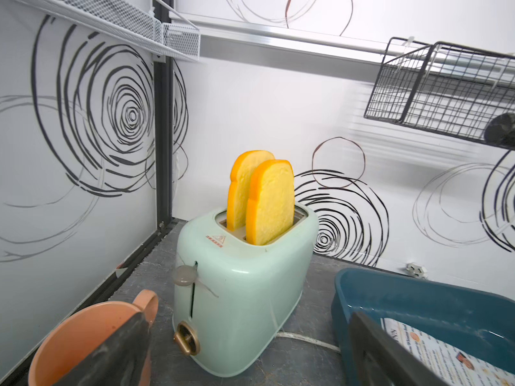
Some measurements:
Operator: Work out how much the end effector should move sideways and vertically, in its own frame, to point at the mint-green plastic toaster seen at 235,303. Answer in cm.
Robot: 1.2 to the left, then 10.2 down
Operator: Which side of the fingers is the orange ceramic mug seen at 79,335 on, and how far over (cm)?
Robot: 16.9 to the left
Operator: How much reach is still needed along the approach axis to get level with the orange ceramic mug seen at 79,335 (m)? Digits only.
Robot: 0.070
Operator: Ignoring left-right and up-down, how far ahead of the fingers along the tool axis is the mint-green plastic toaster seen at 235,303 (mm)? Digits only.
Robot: 86
